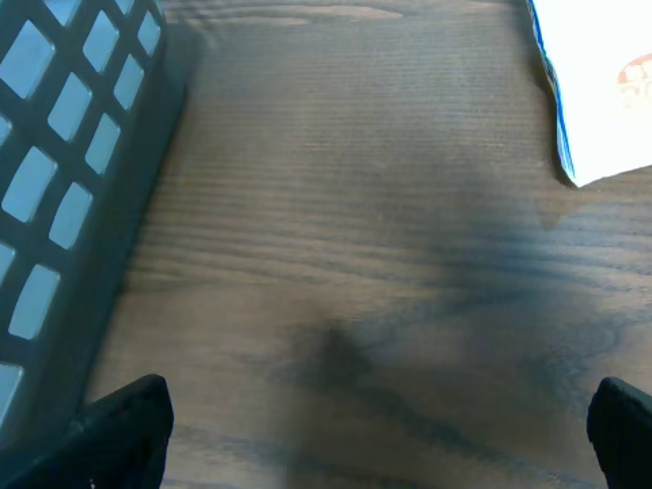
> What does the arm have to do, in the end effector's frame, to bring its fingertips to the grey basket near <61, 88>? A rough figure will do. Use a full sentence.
It's 12 centimeters to the left, 5 centimeters up and 10 centimeters forward in the gripper's frame.
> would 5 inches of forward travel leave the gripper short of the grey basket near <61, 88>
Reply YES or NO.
NO.
